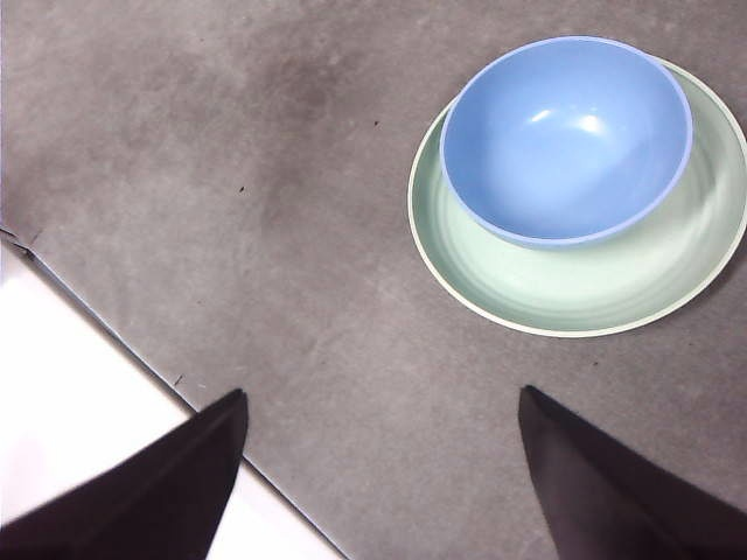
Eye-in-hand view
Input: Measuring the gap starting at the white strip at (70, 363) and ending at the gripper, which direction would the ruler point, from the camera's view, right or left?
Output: right
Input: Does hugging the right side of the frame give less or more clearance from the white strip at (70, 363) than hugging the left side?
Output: more
